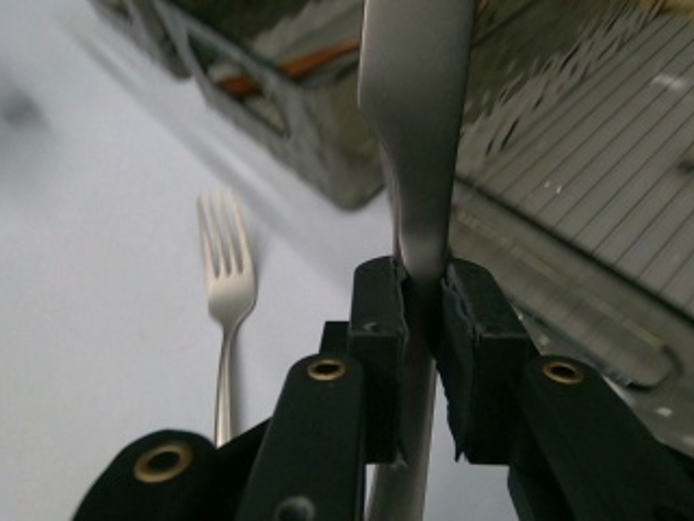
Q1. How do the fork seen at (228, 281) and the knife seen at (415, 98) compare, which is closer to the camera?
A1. knife

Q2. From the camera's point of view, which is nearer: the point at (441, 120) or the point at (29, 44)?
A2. point at (441, 120)

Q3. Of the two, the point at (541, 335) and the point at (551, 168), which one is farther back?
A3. point at (551, 168)

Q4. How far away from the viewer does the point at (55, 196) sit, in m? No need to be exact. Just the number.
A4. 0.29

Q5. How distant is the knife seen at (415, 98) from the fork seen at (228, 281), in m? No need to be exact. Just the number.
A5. 0.17

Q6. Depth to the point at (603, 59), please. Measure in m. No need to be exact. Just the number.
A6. 0.27

